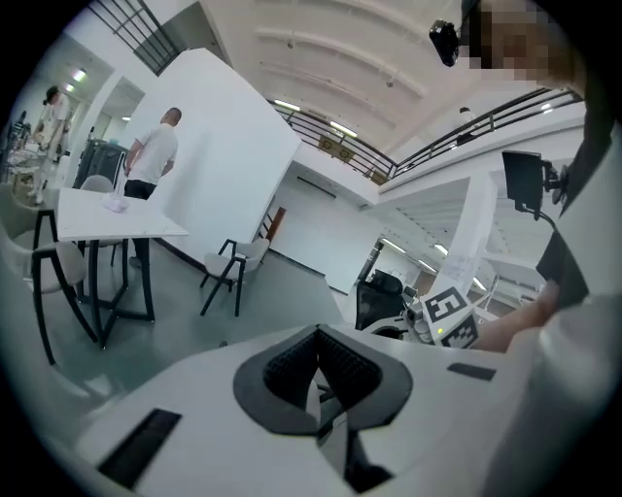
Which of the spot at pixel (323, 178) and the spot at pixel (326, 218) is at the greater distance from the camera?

The spot at pixel (326, 218)

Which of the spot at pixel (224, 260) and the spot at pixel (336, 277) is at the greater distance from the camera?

The spot at pixel (336, 277)

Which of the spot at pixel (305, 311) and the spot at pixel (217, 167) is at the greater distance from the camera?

The spot at pixel (305, 311)

